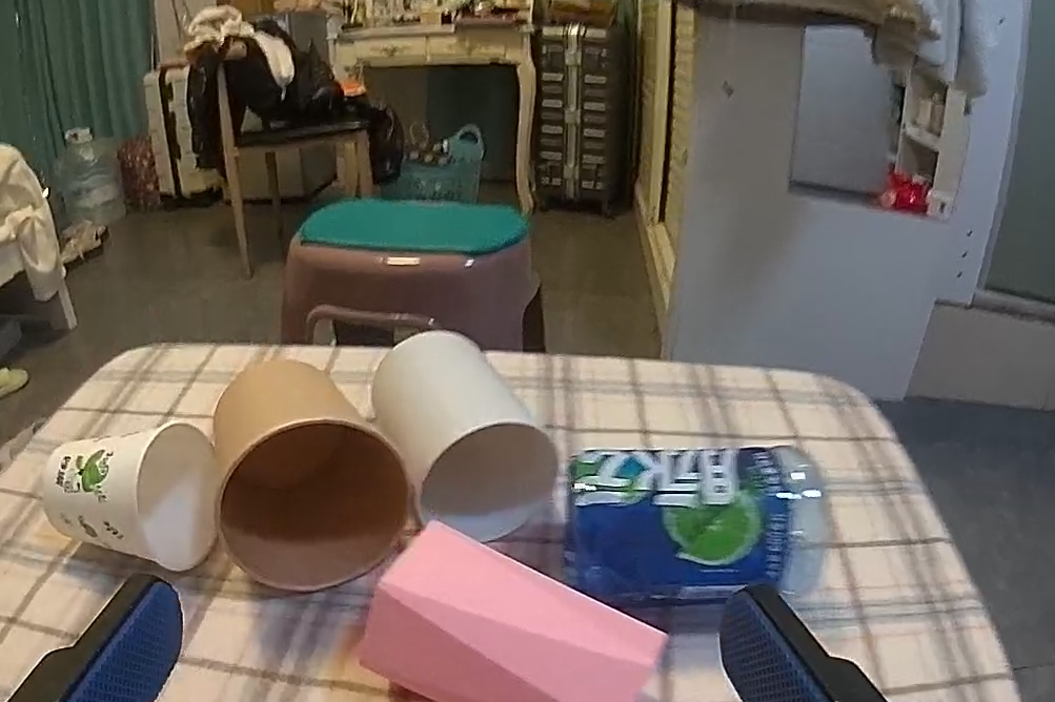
<question>If the image were spun a whole turn in its own plane, would the brown paper cup @ (310, 484) lie to the right or left of the plain white cup @ (481, 460)?</question>
<answer>Left</answer>
<question>Suppose the brown paper cup @ (310, 484) gets packed so it sits right over the plain white cup @ (481, 460). In the photo, does the brown paper cup @ (310, 484) move right or left?</question>
<answer>Right</answer>
